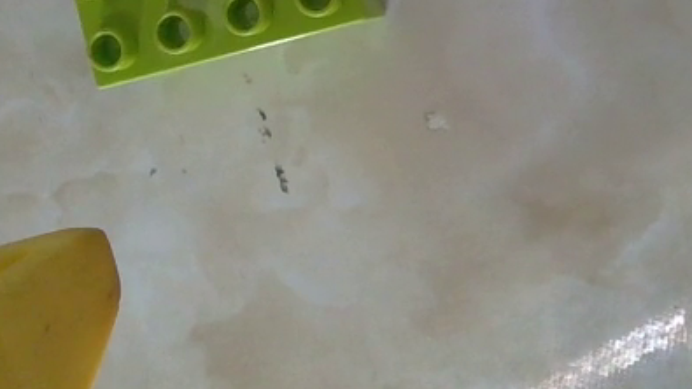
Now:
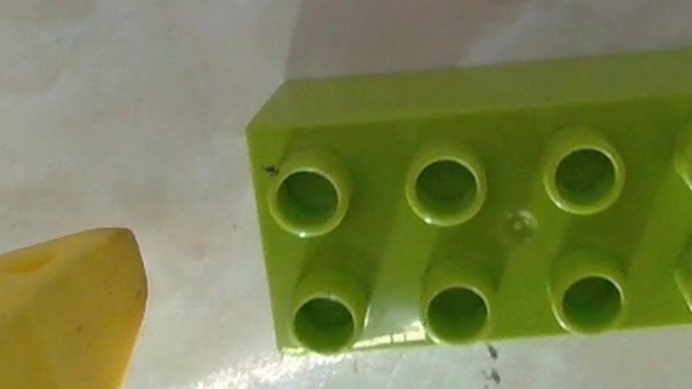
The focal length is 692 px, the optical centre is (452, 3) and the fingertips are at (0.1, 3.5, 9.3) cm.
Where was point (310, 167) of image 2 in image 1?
out of view
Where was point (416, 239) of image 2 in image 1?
[156, 2]
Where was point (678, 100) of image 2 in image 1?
out of view
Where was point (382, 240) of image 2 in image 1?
[140, 6]
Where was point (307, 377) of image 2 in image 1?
[154, 150]
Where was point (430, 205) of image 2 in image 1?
out of view
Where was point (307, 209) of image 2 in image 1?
out of view
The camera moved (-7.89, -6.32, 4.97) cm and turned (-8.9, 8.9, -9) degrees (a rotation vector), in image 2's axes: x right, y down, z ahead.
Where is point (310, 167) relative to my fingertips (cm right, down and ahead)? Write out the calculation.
Match in image 1: out of view, so can't triangulate
Estimated depth ≈ 7.8 cm
Right of the camera = (x - centre x) * depth / focal length = (310 - 452) * 7.8 / 692 = -1.6 cm
Down from the camera = (y - centre y) * depth / focal length = (167 - 3) * 7.8 / 692 = 1.8 cm
From the fingertips = (right, down, depth) - fingertips = (-1.6, 1.8, 7.8) - (0.1, 3.5, 9.3) = (-1.7, -1.7, -1.5) cm
Would closing now pinch that exact spot? no
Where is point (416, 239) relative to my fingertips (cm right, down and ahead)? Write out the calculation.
Match in image 1: (156, 2)
Lens distortion: small
Without the rotation = (156, 2) rotated by (8.9, -8.9, 9) degrees = (25, -172)
Shift in y = -172 - 239 = -411 px
Pixels from centre = -172 - 3 = -175 px
Depth = (focal length * move down - pixels from centre * move ahead) / shift = (692 * (-6.32) - (-175) * 4.97) / (-411) = (-4373.44 - (-869.75)) / (-411) = -3503.69 / (-411) = 8.5 cm
Right of the camera = (x - centre x) * depth / focal length = (416 - 452) * 8.5 / 692 = -0.4 cm
Down from the camera = (y - centre y) * depth / focal length = (239 - 3) * 8.5 / 692 = 2.9 cm
From the fingertips = (right, down, depth) - fingertips = (-0.4, 2.9, 8.5) - (0.1, 3.5, 9.3) = (-0.5, -0.6, -0.8) cm
Would closing now pinch that exact spot? yes
